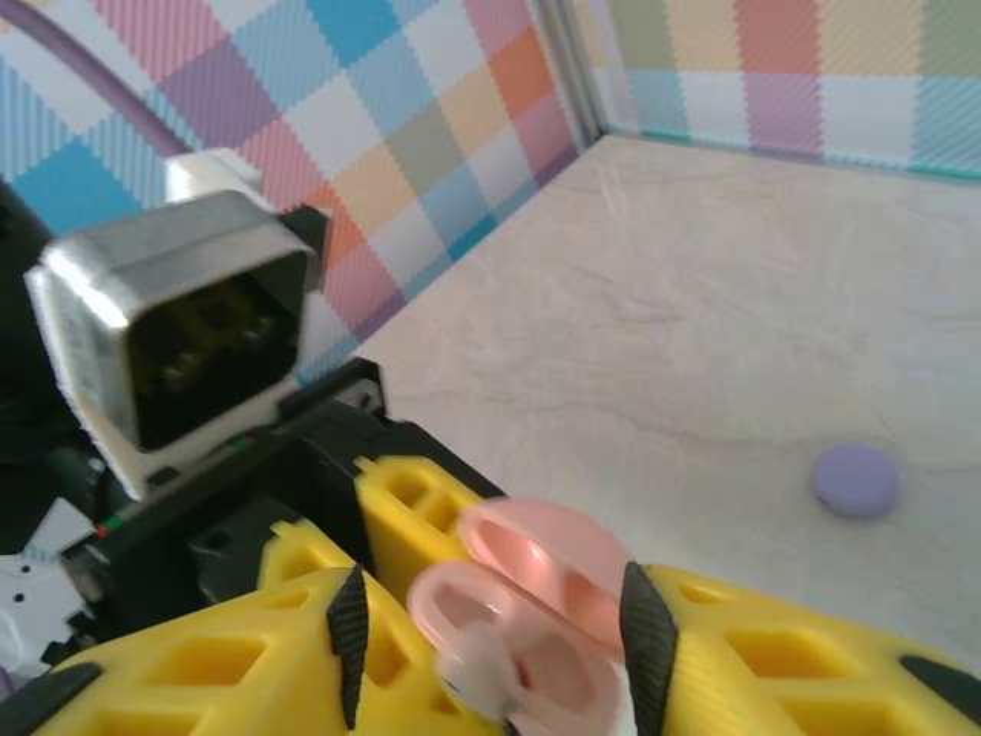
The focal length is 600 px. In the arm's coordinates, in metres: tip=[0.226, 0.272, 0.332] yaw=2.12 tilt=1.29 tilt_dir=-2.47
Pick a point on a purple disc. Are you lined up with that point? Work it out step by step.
Purple disc: pixel (854, 479)
Going straight down, the gripper lands at: (566, 679)
Gap right in the image ≈ 0.130 m
Gap up in the image ≈ 0.187 m
Image right, in the arm's axes = (cos(yaw), sin(yaw)) = (cos(2.12), sin(2.12)) = (-0.522, 0.853)
Image up, in the arm's axes = (-sin(yaw), cos(yaw)) = (-0.853, -0.522)
Move = gap right × image right + gap up × image up = 0.130 × (-0.522, 0.853) + 0.187 × (-0.853, -0.522) = (-0.227, 0.013) m
Target = tip + move = (0.226, 0.272) + (-0.227, 0.013) = (-0.001, 0.285) m
Length of the move = √((-0.227)² + 0.013²) = 0.227 m
Lined up (within 0.02 m)? 0.227 ≥ 0.02, so no
